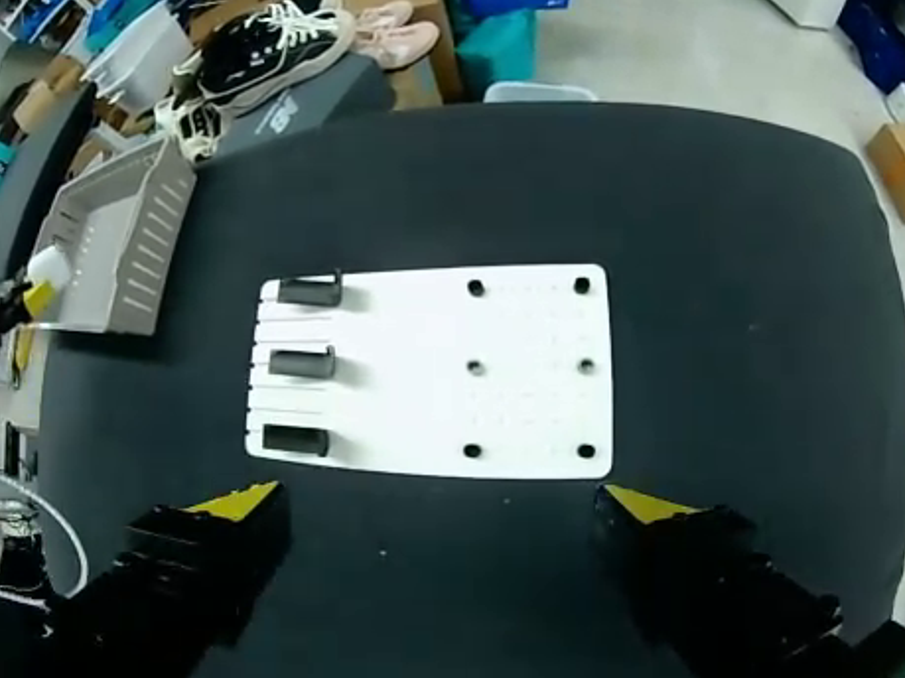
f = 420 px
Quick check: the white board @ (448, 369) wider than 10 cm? Yes.
